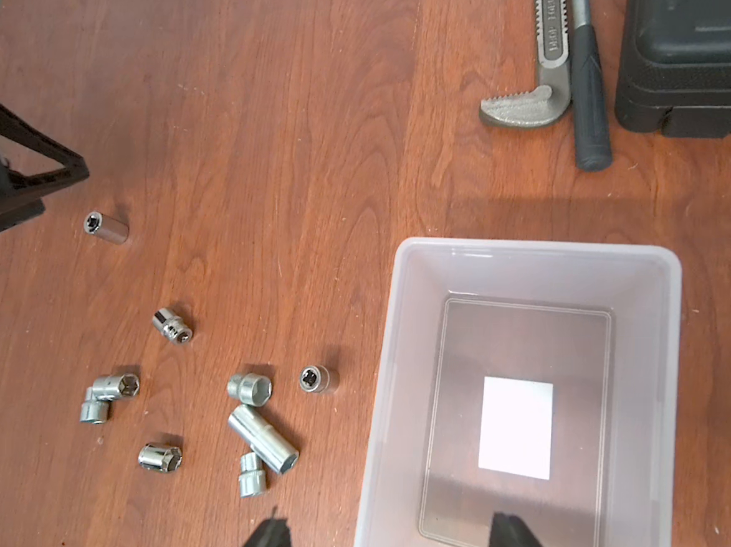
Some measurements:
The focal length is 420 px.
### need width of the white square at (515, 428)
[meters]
0.037 m

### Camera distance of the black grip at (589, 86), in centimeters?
24.0 cm

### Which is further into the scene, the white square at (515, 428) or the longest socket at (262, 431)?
The longest socket

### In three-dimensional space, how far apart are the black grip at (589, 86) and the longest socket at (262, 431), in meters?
0.273 m

